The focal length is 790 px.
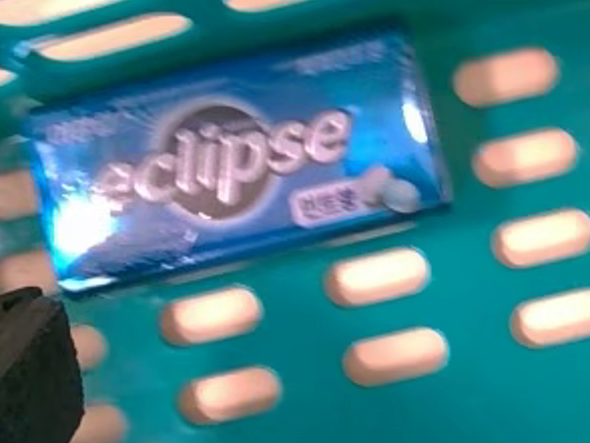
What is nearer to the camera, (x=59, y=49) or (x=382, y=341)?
(x=59, y=49)

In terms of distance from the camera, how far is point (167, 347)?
0.176m

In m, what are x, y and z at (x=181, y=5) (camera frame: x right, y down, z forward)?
(-0.018, -0.035, 0.133)

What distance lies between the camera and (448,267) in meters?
0.167

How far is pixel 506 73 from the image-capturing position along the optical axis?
0.164 metres

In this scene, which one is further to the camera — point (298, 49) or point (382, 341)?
point (382, 341)

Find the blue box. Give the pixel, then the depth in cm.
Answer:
(237, 155), 15.0 cm

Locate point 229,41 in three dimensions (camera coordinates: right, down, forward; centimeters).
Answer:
(-1.1, -3.3, 14.9)

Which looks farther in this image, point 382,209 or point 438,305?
point 438,305

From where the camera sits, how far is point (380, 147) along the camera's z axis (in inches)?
5.74

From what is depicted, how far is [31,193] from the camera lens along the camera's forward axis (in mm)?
180

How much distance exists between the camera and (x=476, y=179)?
0.166 m

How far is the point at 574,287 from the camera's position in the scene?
16.3 cm

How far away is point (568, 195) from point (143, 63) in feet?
0.297

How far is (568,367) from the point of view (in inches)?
6.46

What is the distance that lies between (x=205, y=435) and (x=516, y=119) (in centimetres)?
9.7

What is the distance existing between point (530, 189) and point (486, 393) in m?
0.046

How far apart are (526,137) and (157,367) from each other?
95 mm
